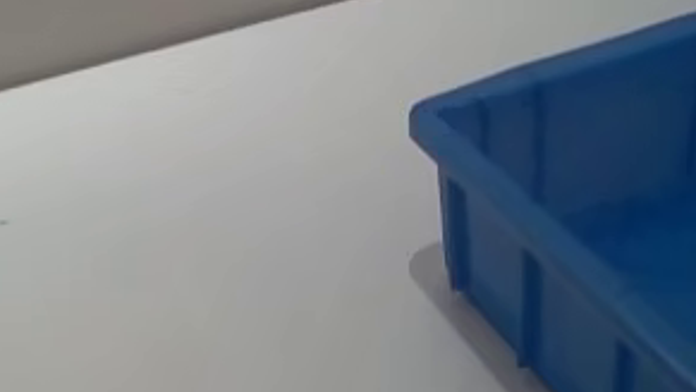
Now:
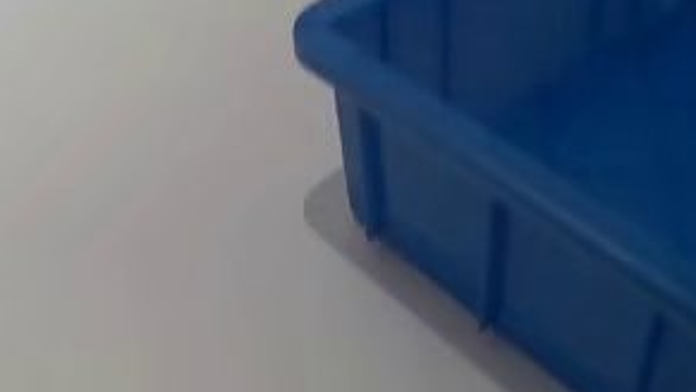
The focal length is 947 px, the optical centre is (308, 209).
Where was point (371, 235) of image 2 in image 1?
[455, 287]
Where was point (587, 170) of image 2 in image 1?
[648, 269]
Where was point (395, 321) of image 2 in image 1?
[456, 353]
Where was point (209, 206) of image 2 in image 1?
[338, 250]
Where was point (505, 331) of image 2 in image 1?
[539, 371]
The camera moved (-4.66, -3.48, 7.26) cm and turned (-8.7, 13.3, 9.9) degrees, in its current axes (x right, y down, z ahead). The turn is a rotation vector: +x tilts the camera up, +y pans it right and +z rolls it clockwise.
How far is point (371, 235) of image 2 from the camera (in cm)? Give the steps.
Same point in image 1: (455, 287)
Lens distortion: small
Corrected for the turn = (455, 287) rotated by (8.7, -13.3, -9.9) degrees = (233, 136)
Parallax in x = 233 - 371 = -138 px
Pixels from centre = 233 - 308 = -75 px
Depth = (focal length * move right - pixels from centre * move ahead) / parallax = (947 * (-4.66) - (-75) * 7.26) / (-138) = (-4413.02 - (-544.5)) / (-138) = -3868.52 / (-138) = 28.0 cm
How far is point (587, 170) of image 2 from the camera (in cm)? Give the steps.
Same point in image 1: (648, 269)
Lens distortion: small
Corrected for the turn = (648, 269) rotated by (8.7, -13.3, -9.9) degrees = (410, 87)
Parallax in x = 410 - 587 = -177 px
Pixels from centre = 410 - 308 = 102 px
Depth = (focal length * move right - pixels from centre * move ahead) / parallax = (947 * (-4.66) - 102 * 7.26) / (-177) = (-4413.02 - 740.52) / (-177) = -5153.54 / (-177) = 29.1 cm
